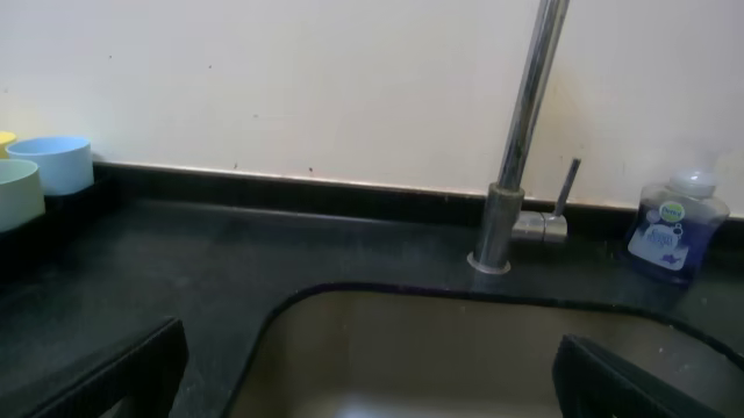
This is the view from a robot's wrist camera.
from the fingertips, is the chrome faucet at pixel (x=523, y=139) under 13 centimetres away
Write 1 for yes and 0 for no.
0
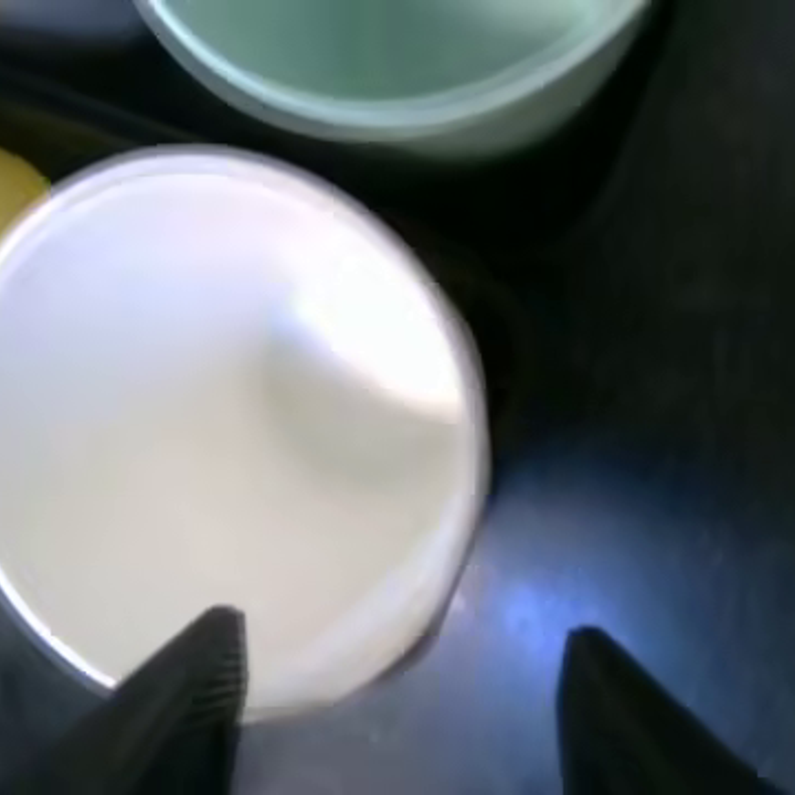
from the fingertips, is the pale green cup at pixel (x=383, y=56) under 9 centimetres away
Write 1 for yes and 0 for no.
0
